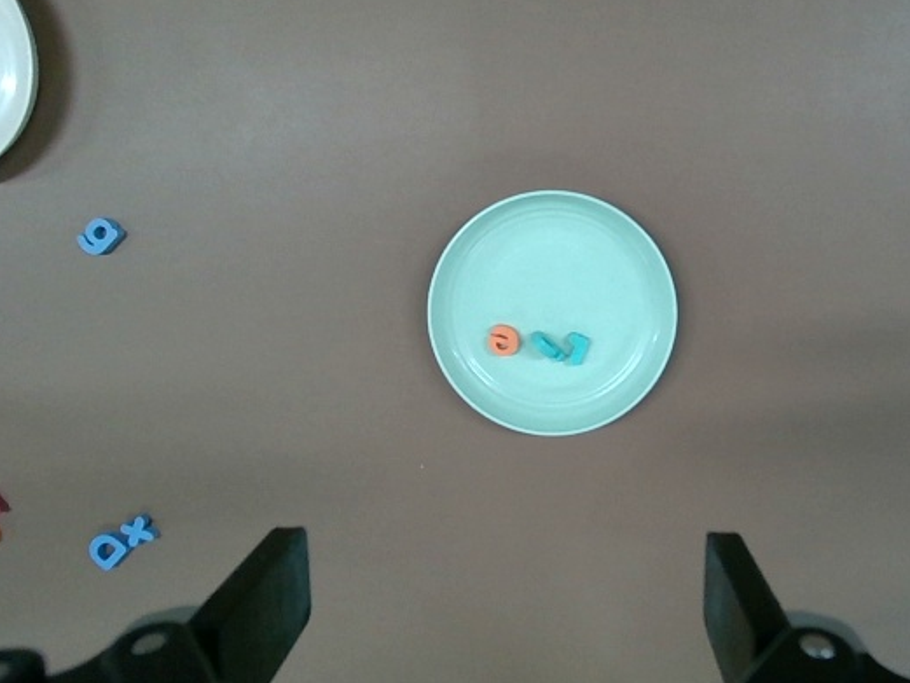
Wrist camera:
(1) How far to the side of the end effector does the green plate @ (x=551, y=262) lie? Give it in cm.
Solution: 0.9 right
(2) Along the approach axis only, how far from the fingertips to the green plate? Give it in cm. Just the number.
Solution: 39.5
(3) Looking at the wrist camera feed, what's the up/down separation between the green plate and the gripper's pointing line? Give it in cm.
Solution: 4.6 up
